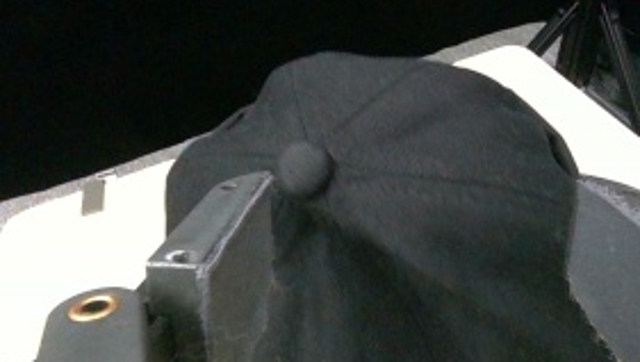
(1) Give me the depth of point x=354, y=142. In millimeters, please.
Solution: 147 millimeters.
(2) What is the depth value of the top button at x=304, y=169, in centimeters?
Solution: 14.1 centimeters.
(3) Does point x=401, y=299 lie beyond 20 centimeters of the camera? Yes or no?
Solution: No.
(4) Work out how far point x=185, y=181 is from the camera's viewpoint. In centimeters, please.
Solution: 17.1 centimeters.
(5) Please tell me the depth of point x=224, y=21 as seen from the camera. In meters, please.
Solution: 1.080 meters.
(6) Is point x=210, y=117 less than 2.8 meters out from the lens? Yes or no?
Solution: Yes.
